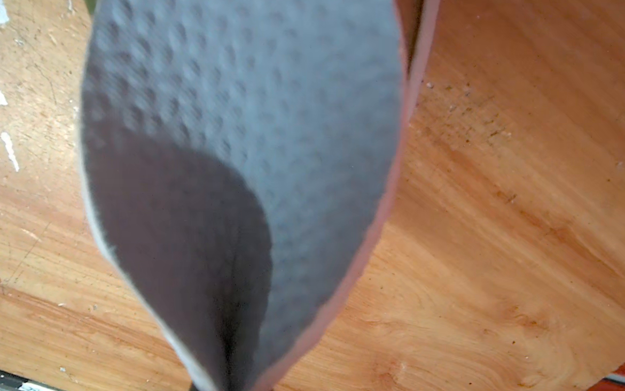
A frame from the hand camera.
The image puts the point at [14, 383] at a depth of two hundred fourteen millimetres.
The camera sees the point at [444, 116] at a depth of one hundred ninety-seven millimetres.
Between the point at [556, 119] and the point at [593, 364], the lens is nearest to the point at [556, 119].
